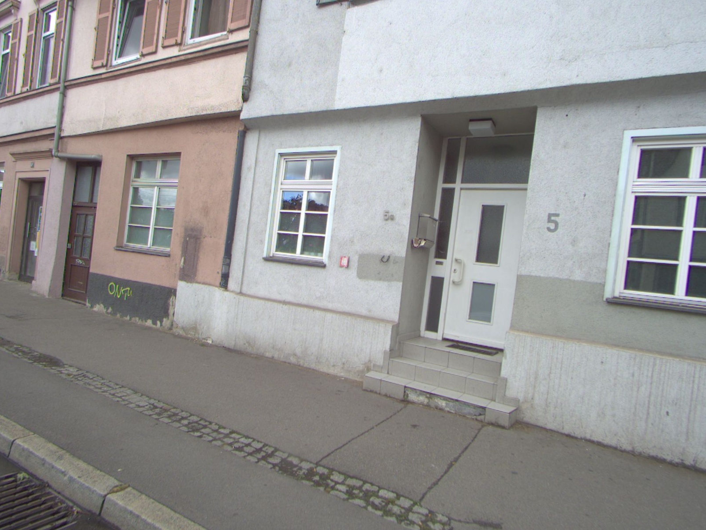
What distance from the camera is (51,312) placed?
26.1 feet

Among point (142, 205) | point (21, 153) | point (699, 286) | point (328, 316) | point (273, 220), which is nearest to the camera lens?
point (699, 286)

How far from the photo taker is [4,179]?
36.5 ft

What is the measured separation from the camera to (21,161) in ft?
34.7

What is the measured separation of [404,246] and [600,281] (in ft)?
7.19

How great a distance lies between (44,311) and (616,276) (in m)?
9.16

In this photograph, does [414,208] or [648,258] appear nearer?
[648,258]

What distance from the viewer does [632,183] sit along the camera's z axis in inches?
183

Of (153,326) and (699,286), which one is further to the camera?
(153,326)

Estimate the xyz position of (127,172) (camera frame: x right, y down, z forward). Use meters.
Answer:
(-4.51, -1.78, 8.51)

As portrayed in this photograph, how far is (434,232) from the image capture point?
6.19m

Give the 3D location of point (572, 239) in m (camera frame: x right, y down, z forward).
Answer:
(2.34, -0.26, 4.80)

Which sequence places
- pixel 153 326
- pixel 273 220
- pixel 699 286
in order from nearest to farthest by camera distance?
pixel 699 286, pixel 273 220, pixel 153 326

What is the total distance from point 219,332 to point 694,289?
6082mm

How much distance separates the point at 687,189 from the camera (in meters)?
4.43

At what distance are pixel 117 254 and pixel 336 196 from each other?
16.4 feet

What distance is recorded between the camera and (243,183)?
7.10 meters

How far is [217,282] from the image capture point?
7108mm

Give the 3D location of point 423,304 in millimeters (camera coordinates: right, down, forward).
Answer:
(1011, 548, 6343)

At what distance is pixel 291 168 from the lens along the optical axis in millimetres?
7129

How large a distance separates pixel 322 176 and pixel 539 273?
3502mm

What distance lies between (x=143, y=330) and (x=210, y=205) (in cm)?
243
